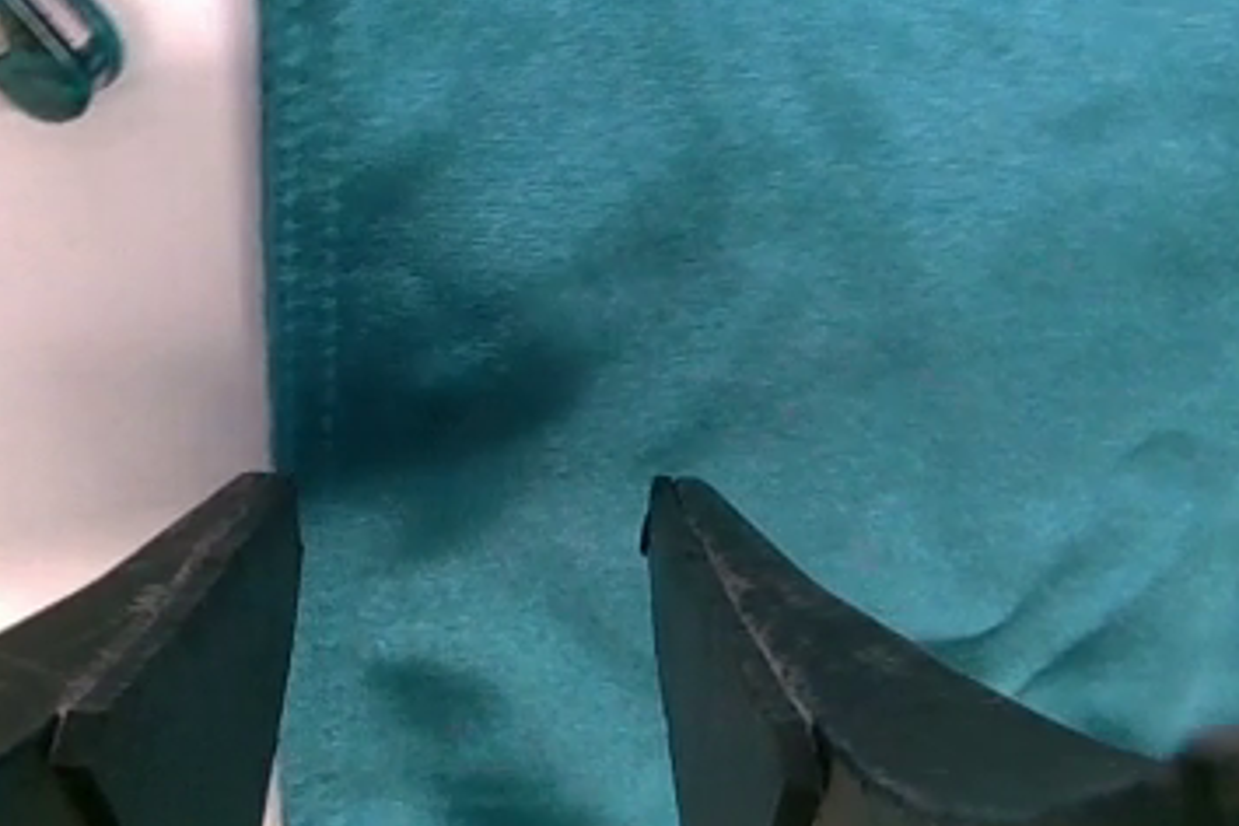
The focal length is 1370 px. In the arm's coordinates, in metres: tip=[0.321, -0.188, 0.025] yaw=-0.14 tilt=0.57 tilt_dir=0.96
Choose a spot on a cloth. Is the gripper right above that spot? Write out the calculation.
Cloth: at (953, 8)
Where the gripper would land: (439, 442)
Error right in the image ≈ 0.062 m
Error up in the image ≈ 0.047 m
Image right, in the arm's axes = (cos(yaw), sin(yaw)) = (cos(-0.14), sin(-0.14)) = (0.990, -0.140)
Image up, in the arm's axes = (-sin(yaw), cos(yaw)) = (0.140, 0.990)
Move = error right × image right + error up × image up = 0.062 × (0.990, -0.140) + 0.047 × (0.140, 0.990) = (0.068, 0.038) m
Goal = tip + move = (0.321, -0.188) + (0.068, 0.038) = (0.389, -0.150) m
Length of the move = √(0.068² + 0.038²) = 0.078 m
Lined up (within 0.02 m)? 0.078 ≥ 0.02, so no
